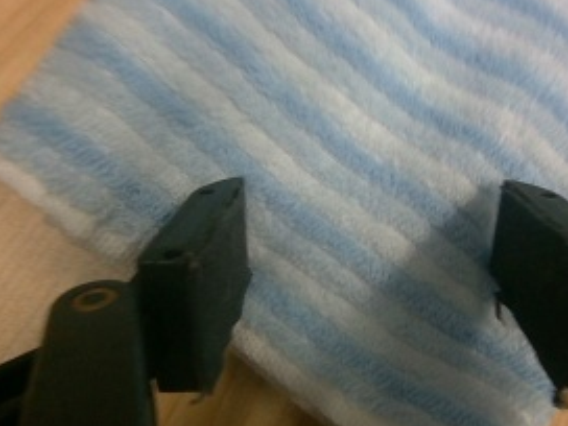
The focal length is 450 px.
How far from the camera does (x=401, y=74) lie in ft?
0.321

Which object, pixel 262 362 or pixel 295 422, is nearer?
pixel 262 362

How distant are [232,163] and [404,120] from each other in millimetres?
38

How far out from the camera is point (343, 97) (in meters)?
0.097

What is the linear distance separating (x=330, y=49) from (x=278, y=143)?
24 millimetres

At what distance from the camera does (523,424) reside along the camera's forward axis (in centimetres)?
8.7

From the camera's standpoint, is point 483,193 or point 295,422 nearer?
point 483,193

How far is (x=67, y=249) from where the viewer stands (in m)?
0.118

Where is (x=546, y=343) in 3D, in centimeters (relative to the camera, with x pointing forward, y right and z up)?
(7.3, 4.5, -2.2)

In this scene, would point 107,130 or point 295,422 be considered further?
point 295,422

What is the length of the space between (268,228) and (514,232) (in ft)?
0.160

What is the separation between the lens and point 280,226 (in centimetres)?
9.4

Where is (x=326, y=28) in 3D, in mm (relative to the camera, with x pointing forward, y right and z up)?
(98, 10, 41)

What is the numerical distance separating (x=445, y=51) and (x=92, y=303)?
0.087 metres

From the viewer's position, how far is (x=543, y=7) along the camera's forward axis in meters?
0.102

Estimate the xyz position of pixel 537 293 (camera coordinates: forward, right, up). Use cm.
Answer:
(7.5, 4.4, -1.4)

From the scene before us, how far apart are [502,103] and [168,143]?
0.073 m

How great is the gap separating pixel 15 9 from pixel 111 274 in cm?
7.9

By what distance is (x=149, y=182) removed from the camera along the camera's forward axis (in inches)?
3.64

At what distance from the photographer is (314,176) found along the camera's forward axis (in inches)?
3.76

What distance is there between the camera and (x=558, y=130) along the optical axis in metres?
0.098
